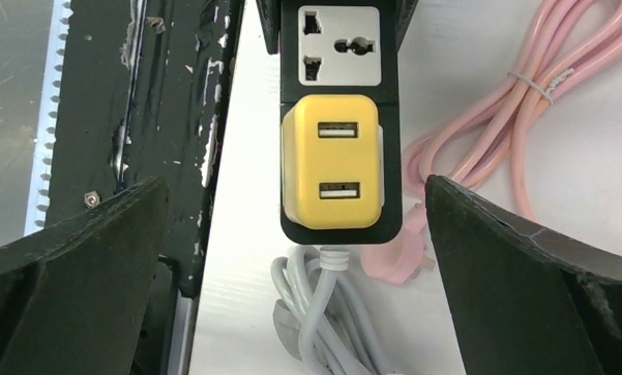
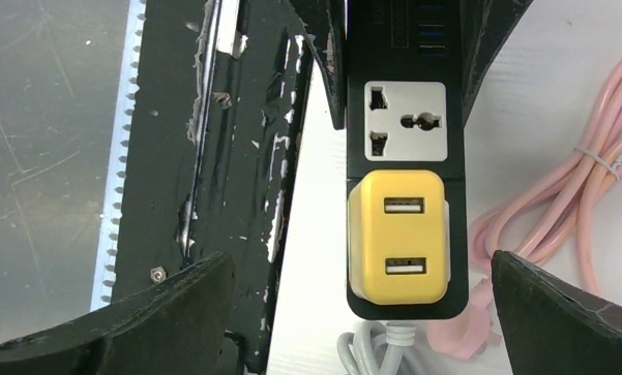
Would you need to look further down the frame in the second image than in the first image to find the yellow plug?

yes

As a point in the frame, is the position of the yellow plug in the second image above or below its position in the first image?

below

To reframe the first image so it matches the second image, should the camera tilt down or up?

up

